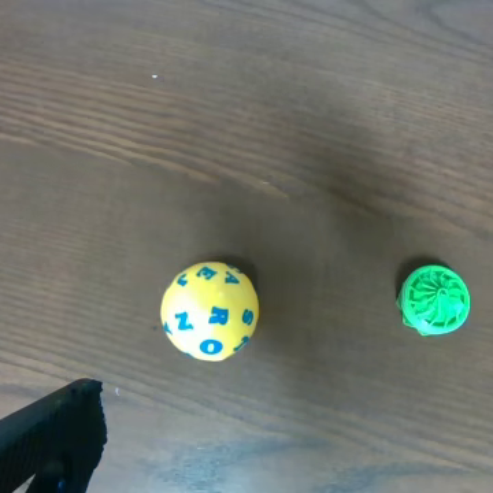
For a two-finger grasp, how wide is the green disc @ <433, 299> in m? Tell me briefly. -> The real-world width of the green disc @ <433, 299> is close to 0.053 m.
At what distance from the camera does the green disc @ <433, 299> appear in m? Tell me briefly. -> From the lens, the green disc @ <433, 299> is about 0.327 m away.
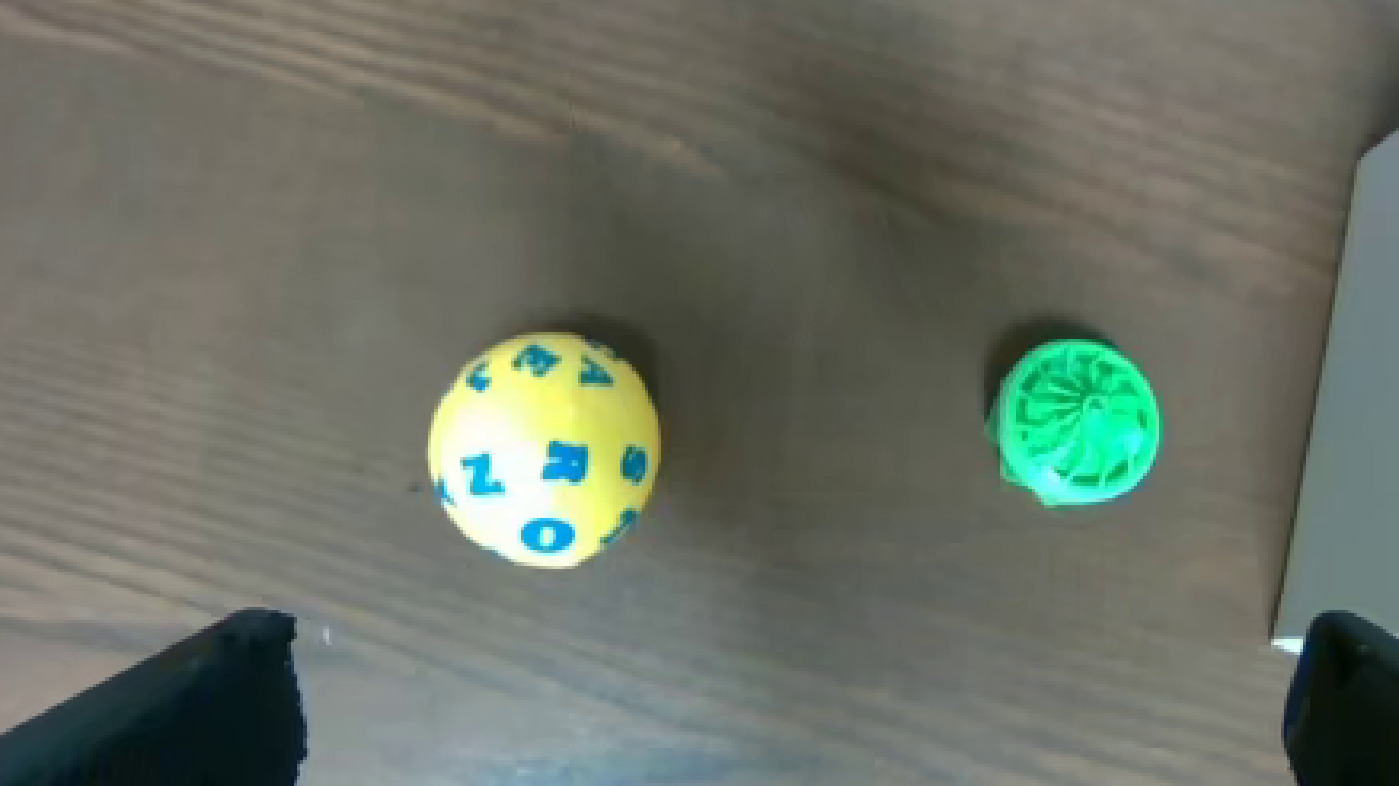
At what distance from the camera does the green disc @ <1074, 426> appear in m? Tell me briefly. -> From the lens, the green disc @ <1074, 426> is about 0.322 m away.
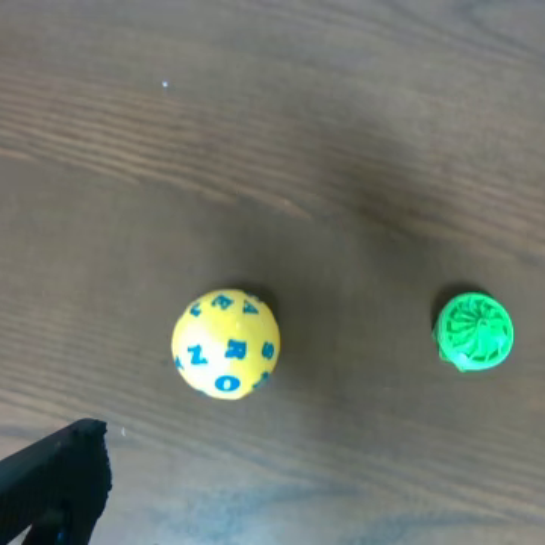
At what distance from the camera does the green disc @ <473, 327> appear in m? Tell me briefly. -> From the lens, the green disc @ <473, 327> is about 0.327 m away.
